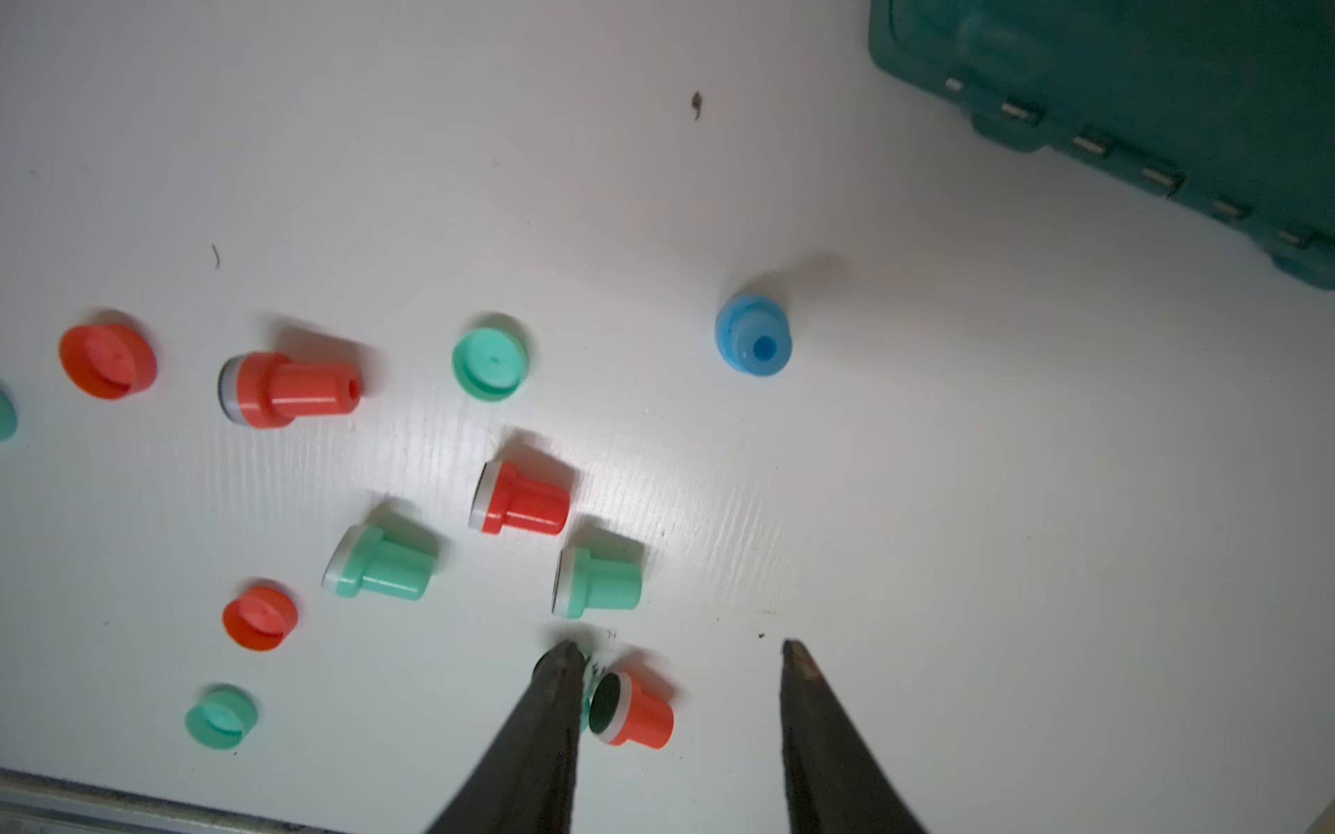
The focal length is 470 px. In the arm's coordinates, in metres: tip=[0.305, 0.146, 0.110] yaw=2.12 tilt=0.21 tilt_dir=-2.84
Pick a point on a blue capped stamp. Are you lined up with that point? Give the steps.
Blue capped stamp: pixel (752, 345)
Spot straight below the gripper: (668, 468)
Gap right in the image ~ 0.026 m
Gap up in the image ~ 0.053 m
Image right, in the arm's axes = (cos(yaw), sin(yaw)) = (cos(2.12), sin(2.12)) = (-0.522, 0.853)
Image up, in the arm's axes = (-sin(yaw), cos(yaw)) = (-0.853, -0.522)
Move = gap right * image right + gap up * image up = 0.026 * (-0.522, 0.853) + 0.053 * (-0.853, -0.522) = (-0.059, -0.005) m
New position = tip + move = (0.305, 0.146) + (-0.059, -0.005) = (0.246, 0.141) m
Length of the move = sqrt((-0.059)**2 + (-0.005)**2) = 0.059 m
Lined up (within 0.02 m)? 0.059 >= 0.02, so no
